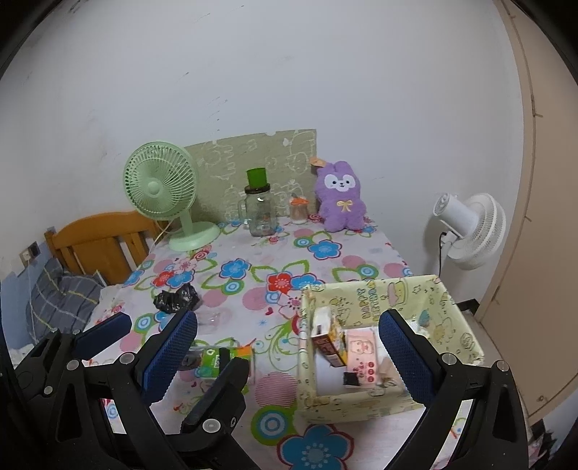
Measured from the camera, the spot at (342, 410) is 158 mm away.
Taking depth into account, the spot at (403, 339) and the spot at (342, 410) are 131 mm apart.
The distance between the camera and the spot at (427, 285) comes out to 269 mm.
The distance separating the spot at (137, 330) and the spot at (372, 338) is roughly 423 mm.
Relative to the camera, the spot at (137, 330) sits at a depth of 343 mm.
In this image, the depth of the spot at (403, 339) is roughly 81 mm.
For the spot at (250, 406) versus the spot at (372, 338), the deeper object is the spot at (372, 338).
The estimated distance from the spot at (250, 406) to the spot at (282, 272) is 293 mm.
